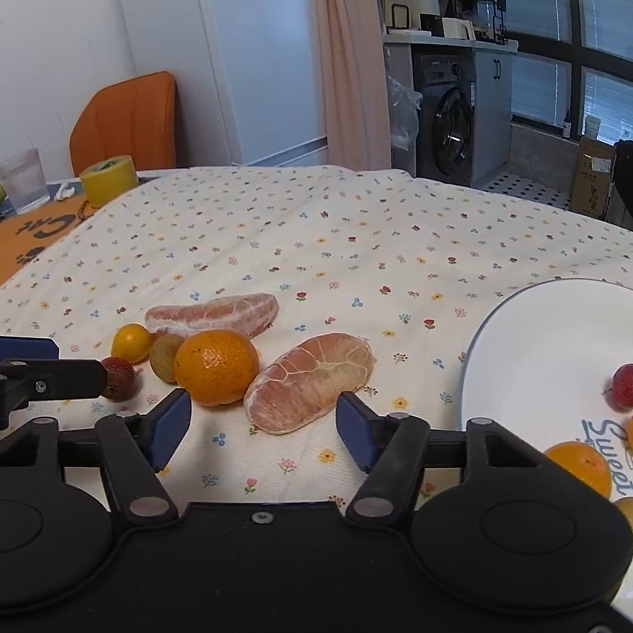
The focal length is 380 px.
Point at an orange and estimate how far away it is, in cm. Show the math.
Location: (216, 364)
Edges: (174, 368), (258, 368)
Size in pixels = 258 - 174 = 84 px
Physical size ≈ 4.4 cm
Depth = focal length * physical size / size in pixels = 380 * 4.4 / 84 = 19.9 cm
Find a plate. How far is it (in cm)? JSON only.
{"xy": [545, 355], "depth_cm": 16.7}
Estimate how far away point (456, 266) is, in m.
0.264
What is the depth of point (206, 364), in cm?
18.6
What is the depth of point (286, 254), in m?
0.311
